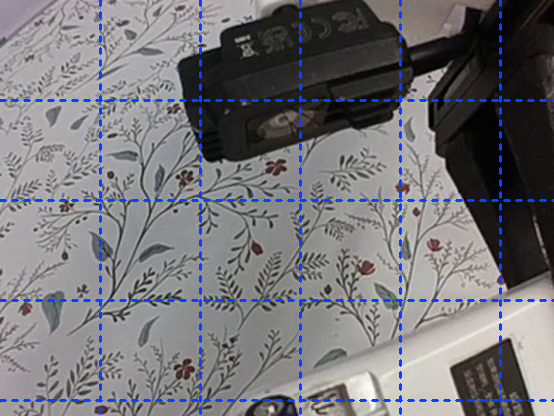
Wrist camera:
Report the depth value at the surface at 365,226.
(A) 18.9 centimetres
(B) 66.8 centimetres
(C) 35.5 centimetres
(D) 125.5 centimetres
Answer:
C
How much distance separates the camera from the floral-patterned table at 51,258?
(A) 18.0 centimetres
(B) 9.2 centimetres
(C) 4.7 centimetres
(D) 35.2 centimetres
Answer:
D
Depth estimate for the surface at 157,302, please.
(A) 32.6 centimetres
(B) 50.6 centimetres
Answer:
A
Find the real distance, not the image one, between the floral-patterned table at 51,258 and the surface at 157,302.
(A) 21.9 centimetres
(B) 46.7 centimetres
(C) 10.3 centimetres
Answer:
C
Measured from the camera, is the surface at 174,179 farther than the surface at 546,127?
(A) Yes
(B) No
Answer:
A
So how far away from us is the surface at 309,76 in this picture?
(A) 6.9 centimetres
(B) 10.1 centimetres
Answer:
B
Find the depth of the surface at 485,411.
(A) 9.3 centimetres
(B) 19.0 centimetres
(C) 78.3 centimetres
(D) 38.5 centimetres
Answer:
A
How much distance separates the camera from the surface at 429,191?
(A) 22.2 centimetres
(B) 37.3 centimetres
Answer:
B
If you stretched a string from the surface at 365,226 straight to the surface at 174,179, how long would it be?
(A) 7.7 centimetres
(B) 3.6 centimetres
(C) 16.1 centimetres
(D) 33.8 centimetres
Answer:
C
